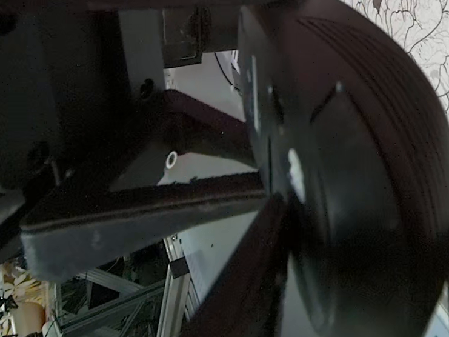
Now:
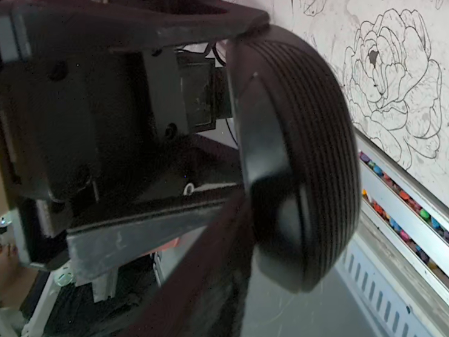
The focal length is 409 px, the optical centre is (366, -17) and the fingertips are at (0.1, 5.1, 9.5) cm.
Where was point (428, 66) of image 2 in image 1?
[442, 18]
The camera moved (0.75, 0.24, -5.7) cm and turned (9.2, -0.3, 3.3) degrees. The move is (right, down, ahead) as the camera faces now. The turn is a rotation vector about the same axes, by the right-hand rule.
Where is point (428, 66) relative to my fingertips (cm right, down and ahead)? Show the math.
Same point in image 1: (442, 18)
Lens distortion: small
Without the rotation = (442, 18) rotated by (-9.2, 0.3, -3.3) degrees = (450, 81)
Disparity in x = 450 - 428 = 22 px
Pixels from centre = 450 - 366 = 84 px
Depth = (focal length * move right - pixels from centre * move ahead) / disparity = (409 * 0.75 - 84 * (-5.7)) / 22 = (306.75 - (-478.8)) / 22 = 785.55 / 22 = 35.7 cm
Right of the camera ~ 5.4 cm
Down from the camera ~ 6.8 cm
From the fingertips = (right, down, depth) - fingertips = (5.4, 6.8, 35.7) - (0.1, 5.1, 9.5) = (5.3, 1.7, 26.2) cm
Between the fingers? no
